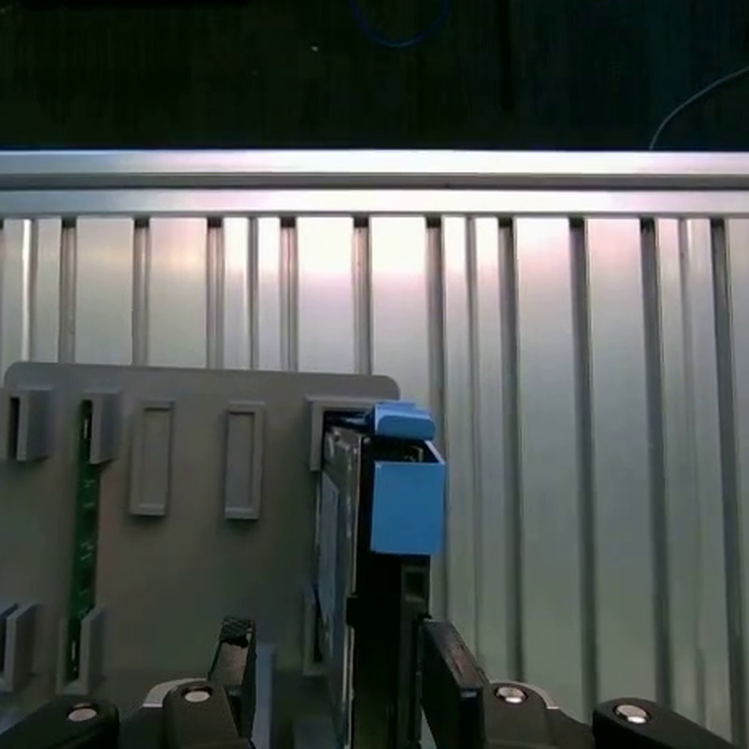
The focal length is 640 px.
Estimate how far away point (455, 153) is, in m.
0.348
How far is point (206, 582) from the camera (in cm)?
32.6
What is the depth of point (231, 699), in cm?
11.1
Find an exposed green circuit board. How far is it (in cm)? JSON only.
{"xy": [89, 474], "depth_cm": 31.2}
